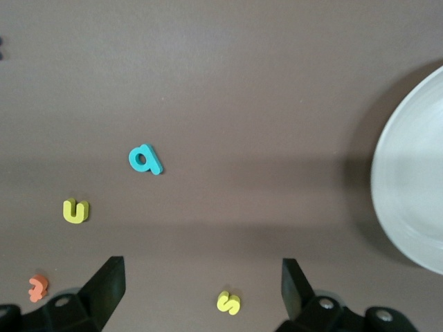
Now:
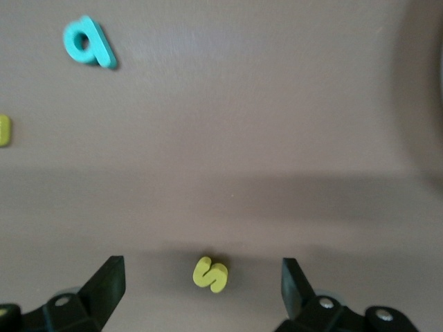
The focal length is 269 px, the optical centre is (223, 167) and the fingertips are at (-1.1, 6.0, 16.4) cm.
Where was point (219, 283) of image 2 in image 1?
[235, 308]
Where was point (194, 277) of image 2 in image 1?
[218, 305]
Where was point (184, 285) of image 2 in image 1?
[211, 311]
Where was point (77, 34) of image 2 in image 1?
[138, 155]
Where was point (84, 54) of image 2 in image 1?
[142, 167]
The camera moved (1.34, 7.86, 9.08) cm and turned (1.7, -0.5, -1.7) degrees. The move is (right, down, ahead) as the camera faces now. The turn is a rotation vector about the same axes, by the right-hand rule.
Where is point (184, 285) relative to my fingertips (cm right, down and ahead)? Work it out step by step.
Same point in image 1: (211, 311)
Lens distortion: small
Corrected for the turn = (211, 311) rotated by (-1.7, 0.5, 1.7) degrees = (209, 321)
Shift in y = 321 - 285 = 36 px
Pixels from centre = 321 - 167 = 154 px
Depth = (focal length · move down - pixels from centre · move ahead) / shift = (269 · 7.86 - 154 · 9.08) / 36 = (2114.34 - 1398.32) / 36 = 716.02 / 36 = 19.9 cm
Right of the camera = (x - centre x) · depth / focal length = (184 - 223) · 19.9 / 269 = -2.9 cm
Down from the camera = (y - centre y) · depth / focal length = (285 - 167) · 19.9 / 269 = 8.7 cm
Offset = (right, down, depth) - fingertips = (-2.9, 8.7, 19.9) - (-1.1, 6.0, 16.4) = (-1.8, 2.7, 3.5) cm
Between the fingers? no
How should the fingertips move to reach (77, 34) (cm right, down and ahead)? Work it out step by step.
Same point in image 1: (138, 155)
Lens distortion: small
Corrected for the turn = (138, 155) rotated by (-1.7, 0.5, 1.7) degrees = (141, 161)
Shift in y = 161 - 34 = 127 px
Pixels from centre = 161 - 167 = -6 px
Depth = (focal length · move down - pixels from centre · move ahead) / shift = (269 · 7.86 - (-6) · 9.08) / 127 = (2114.34 - (-54.48)) / 127 = 2168.82 / 127 = 17.1 cm
Right of the camera ≈ -9.5 cm
Down from the camera ≈ -8.6 cm
Offset = (right, down, depth) - fingertips = (-9.5, -8.6, 17.1) - (-1.1, 6.0, 16.4) = (-8.4, -14.6, 0.7) cm
Between the fingers? no
